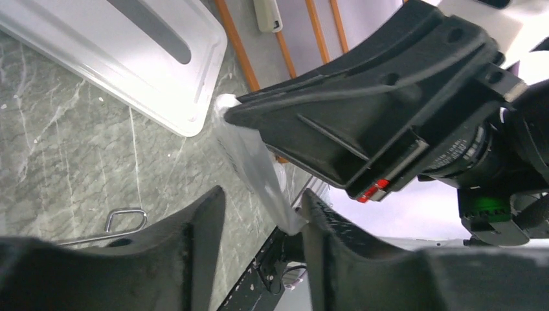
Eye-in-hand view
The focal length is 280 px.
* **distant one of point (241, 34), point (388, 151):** point (241, 34)
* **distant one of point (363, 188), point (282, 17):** point (282, 17)
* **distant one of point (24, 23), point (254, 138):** point (24, 23)
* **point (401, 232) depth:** 78.7 cm
